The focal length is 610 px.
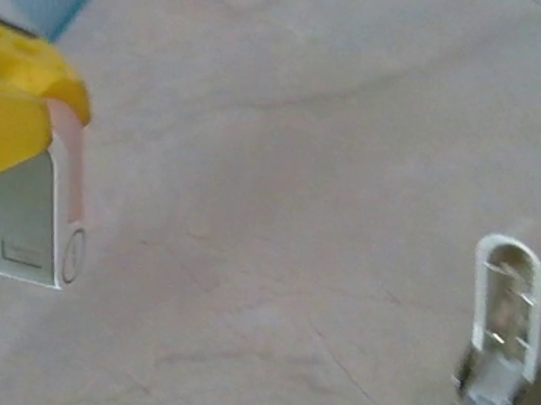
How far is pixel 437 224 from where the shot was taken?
311 mm

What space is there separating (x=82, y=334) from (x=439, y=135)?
251 millimetres

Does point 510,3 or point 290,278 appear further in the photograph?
point 510,3

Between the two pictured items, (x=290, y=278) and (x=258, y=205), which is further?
(x=258, y=205)

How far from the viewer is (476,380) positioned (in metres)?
0.24

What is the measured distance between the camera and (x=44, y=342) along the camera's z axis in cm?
40.4

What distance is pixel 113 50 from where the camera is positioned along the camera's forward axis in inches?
23.76

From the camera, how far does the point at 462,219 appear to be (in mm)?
306

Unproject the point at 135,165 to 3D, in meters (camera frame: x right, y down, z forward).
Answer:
(-0.105, -0.029, 0.472)

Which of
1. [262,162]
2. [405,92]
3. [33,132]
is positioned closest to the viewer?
[33,132]

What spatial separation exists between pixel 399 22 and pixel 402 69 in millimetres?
44

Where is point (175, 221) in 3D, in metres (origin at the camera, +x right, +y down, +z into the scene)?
(-0.064, 0.013, 0.410)

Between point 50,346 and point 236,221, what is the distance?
0.16m

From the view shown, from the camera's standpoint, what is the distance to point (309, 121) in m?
0.40

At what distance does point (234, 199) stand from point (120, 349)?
0.392ft

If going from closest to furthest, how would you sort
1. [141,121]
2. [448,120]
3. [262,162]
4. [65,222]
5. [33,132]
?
[33,132] < [65,222] < [448,120] < [262,162] < [141,121]

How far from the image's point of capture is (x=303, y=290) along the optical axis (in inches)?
12.82

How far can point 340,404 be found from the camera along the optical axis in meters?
0.28

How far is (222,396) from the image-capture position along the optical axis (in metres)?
0.31

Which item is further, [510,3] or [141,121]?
[141,121]

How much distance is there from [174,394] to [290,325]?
0.250 ft

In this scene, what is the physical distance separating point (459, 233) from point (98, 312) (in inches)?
9.15

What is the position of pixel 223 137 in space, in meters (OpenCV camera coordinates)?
(-0.034, -0.045, 0.435)
